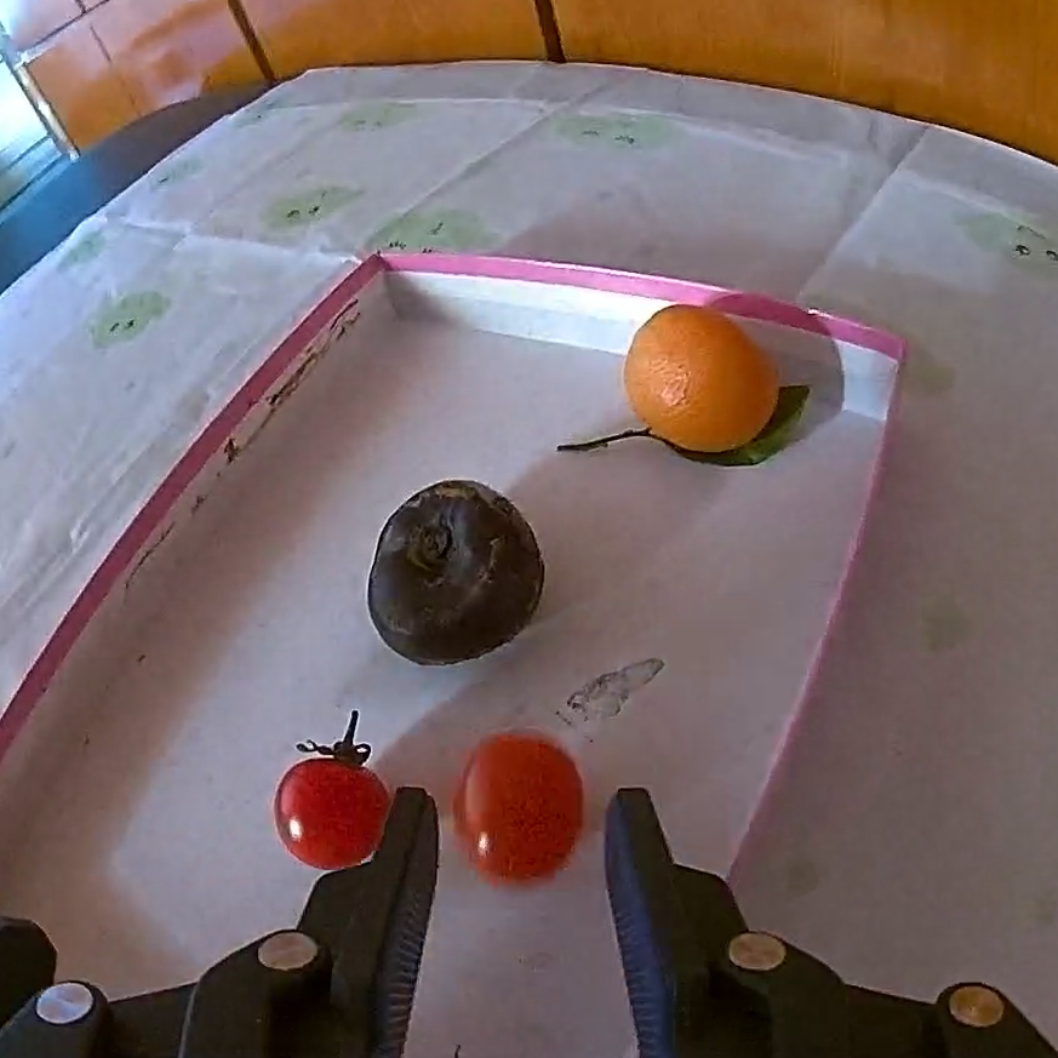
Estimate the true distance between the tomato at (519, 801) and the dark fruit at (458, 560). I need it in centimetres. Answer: Around 5.8 cm
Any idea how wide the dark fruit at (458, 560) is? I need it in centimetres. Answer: Around 4.3 cm
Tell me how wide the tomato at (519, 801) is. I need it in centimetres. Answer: Around 2.6 cm
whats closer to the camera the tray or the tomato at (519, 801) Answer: The tomato
